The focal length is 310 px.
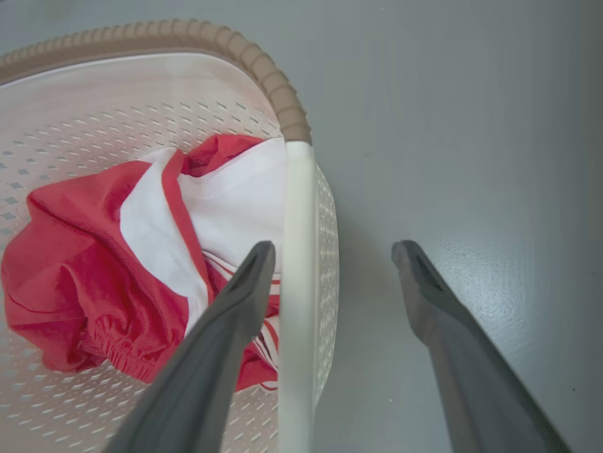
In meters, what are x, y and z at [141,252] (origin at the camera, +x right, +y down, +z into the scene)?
(-0.099, 0.016, 0.197)

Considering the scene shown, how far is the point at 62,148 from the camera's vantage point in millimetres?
229

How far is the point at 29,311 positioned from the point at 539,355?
0.341 metres

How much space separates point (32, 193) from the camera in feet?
0.790

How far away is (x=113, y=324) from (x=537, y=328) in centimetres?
28.1

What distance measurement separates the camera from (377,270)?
0.224 m

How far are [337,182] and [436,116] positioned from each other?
0.292 ft

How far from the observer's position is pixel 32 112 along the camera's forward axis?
0.193 m

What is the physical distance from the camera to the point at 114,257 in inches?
8.62

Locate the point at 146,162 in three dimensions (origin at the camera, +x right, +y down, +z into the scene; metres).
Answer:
(-0.111, -0.046, 0.228)

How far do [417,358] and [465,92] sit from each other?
0.643 ft

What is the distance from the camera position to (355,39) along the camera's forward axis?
0.820 ft

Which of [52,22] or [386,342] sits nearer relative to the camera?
[386,342]

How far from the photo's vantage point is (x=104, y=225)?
20.2cm

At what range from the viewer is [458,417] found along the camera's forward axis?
60 millimetres

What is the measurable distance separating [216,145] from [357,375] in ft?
0.631

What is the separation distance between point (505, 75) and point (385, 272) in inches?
6.60

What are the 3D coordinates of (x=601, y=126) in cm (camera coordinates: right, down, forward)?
(20.2, -6.7, 18.6)

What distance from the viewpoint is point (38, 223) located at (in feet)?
0.753

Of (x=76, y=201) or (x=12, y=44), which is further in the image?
(x=12, y=44)
